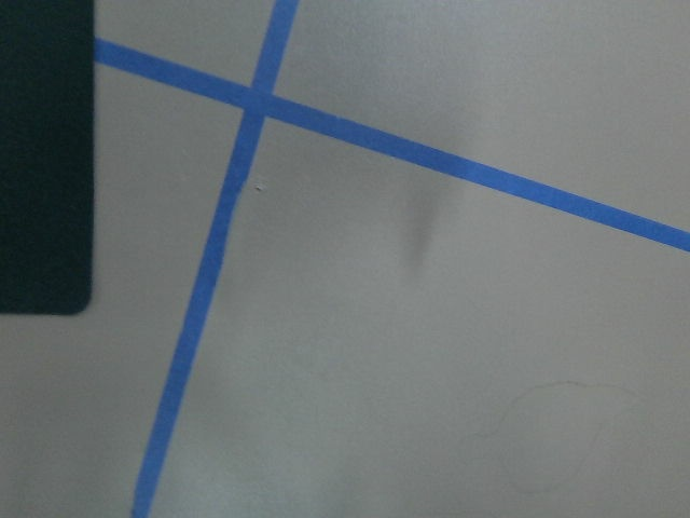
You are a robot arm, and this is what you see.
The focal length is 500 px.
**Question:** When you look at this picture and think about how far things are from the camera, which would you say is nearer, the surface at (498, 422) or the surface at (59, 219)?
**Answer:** the surface at (59, 219)

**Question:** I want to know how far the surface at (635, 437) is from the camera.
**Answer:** 294mm

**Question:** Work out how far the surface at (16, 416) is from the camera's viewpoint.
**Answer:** 235mm

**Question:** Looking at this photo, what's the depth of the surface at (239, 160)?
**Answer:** 234mm

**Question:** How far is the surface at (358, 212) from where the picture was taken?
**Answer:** 246mm

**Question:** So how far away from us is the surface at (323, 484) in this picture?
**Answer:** 266mm

